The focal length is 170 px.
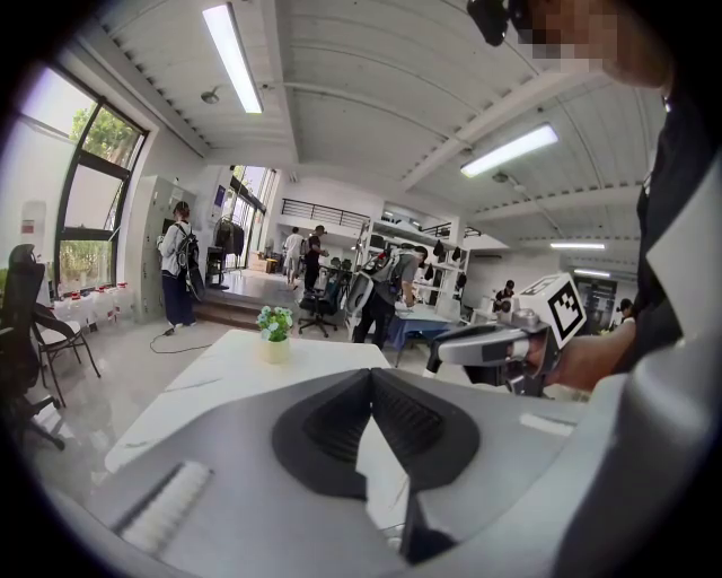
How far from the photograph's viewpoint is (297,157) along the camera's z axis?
223.0 cm

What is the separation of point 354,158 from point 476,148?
6.073ft

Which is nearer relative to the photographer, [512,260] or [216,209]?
[216,209]

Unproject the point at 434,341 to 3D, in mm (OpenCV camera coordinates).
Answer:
(92, 70, 205)

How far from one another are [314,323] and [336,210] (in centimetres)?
425.9

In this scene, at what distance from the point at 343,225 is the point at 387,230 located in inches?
125.84

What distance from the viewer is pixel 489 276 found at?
5111 mm

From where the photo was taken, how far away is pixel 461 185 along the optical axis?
2.495 metres

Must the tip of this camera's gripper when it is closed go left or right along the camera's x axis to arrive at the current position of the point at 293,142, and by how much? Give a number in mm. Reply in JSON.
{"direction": "left", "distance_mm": 971}

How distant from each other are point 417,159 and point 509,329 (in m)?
2.911

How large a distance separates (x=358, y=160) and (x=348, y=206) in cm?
305.1

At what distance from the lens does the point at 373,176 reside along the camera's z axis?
283.2 cm

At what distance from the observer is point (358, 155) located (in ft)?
7.689

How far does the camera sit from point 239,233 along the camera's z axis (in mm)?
3815

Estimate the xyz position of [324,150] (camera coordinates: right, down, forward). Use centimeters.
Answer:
(-63.3, -222.9, 229.8)

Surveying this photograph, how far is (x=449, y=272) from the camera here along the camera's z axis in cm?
336.6

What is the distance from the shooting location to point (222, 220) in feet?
10.724

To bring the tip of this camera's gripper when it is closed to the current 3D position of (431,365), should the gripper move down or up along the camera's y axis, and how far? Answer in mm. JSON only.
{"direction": "down", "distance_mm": 41}

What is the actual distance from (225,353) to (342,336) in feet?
7.168

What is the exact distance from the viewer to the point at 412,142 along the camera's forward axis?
183.7 cm

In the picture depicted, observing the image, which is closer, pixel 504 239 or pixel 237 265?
pixel 504 239

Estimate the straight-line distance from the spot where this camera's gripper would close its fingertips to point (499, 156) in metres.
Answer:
2.219

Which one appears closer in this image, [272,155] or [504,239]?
[272,155]

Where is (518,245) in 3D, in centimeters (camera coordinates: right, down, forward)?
(452.2, -122.4, 387.5)

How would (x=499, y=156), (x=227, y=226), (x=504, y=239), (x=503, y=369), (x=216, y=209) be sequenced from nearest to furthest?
(x=503, y=369) < (x=499, y=156) < (x=216, y=209) < (x=227, y=226) < (x=504, y=239)

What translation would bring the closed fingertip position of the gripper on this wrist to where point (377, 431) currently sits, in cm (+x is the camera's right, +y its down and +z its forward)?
(2.6, 29.1, 22.3)

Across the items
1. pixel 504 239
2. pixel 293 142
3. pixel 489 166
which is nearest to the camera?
pixel 489 166
